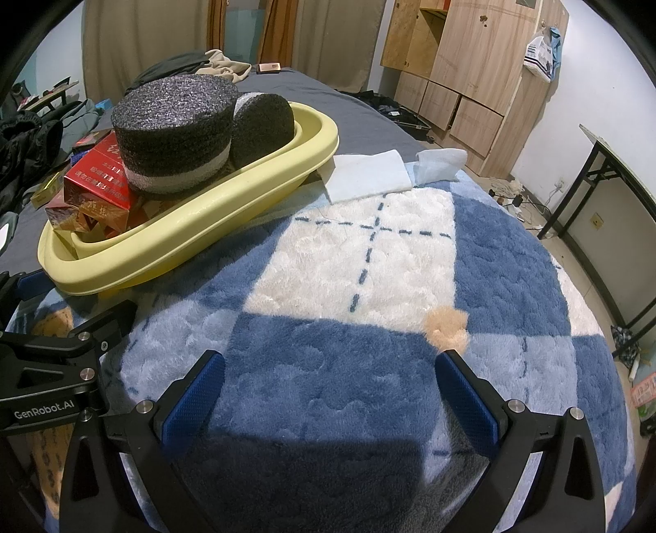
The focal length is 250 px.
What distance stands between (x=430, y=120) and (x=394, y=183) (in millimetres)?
1740

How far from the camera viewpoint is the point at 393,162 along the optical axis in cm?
19.7

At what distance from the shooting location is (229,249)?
15.6cm

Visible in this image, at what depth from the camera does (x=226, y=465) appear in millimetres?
88

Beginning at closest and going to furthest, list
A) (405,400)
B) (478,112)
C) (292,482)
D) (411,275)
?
(292,482)
(405,400)
(411,275)
(478,112)

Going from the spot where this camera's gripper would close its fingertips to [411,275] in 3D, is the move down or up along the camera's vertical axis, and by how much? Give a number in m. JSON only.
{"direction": "up", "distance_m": 0.043}

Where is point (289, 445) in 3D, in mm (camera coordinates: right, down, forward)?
(-17, 73, 98)

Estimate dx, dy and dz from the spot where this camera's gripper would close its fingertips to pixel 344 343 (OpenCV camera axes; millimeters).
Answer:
(8, -6, -1)

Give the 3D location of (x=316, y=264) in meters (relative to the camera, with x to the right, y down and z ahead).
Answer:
(-0.007, -0.013, 0.156)

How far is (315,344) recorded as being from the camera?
0.127 metres

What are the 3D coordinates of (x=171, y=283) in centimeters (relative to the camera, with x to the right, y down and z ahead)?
(-9.9, -0.1, 14.0)

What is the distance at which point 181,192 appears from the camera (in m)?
0.138

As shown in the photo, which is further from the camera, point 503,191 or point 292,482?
point 503,191

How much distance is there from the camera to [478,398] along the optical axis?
7.7 centimetres

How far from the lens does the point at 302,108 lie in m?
0.189

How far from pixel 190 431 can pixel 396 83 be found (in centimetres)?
229.8

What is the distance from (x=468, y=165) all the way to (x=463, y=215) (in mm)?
1516

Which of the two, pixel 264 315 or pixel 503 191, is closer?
pixel 264 315

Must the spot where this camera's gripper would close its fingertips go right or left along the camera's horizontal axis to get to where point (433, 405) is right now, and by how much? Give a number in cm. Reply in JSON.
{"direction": "right", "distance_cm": 5.3}

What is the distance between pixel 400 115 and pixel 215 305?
171.4 cm

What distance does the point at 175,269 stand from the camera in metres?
0.145

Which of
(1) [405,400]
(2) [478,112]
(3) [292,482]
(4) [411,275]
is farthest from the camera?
(2) [478,112]

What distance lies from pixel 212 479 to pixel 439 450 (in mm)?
110

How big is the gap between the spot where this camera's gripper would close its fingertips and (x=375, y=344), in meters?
0.025

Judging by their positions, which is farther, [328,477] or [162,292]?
[162,292]

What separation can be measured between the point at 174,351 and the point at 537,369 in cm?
23.2

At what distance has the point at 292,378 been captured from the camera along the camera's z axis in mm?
117
